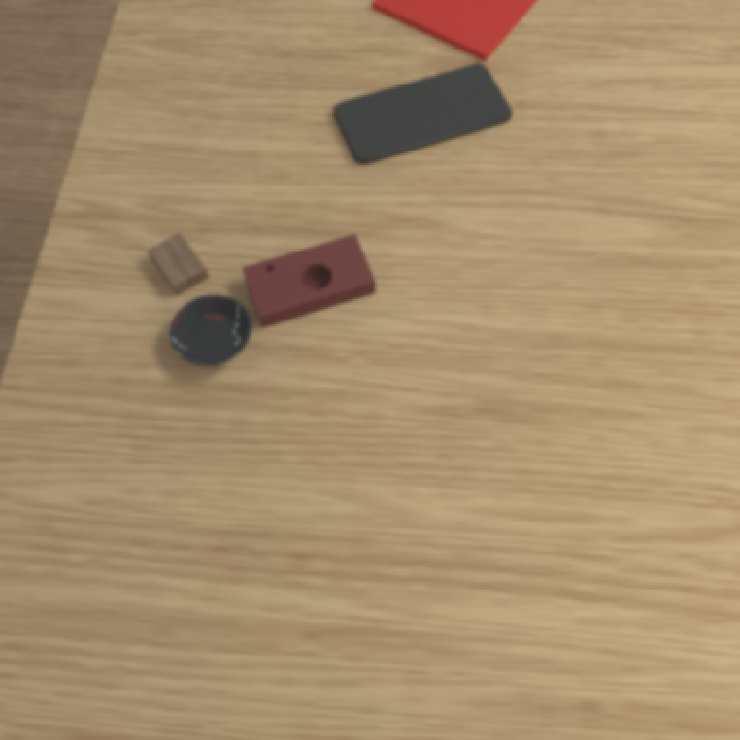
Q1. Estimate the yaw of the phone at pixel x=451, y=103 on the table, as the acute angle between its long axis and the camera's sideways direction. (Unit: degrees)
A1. 20°

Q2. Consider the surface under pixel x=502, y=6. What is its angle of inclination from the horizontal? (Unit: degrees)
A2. 0°

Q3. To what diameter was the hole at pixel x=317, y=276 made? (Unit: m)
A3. 0.02m

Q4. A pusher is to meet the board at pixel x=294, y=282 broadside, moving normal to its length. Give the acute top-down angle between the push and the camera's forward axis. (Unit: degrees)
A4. 19°

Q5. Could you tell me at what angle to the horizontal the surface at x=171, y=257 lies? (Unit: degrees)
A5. 0°

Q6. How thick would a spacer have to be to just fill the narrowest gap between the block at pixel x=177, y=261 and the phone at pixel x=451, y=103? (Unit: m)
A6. 0.16m

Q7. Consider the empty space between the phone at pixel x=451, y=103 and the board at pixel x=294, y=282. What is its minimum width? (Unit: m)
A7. 0.08m

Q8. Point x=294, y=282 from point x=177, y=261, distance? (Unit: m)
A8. 0.09m

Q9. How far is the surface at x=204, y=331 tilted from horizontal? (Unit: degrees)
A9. 0°

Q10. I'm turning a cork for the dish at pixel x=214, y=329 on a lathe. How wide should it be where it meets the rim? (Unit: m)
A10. 0.06m

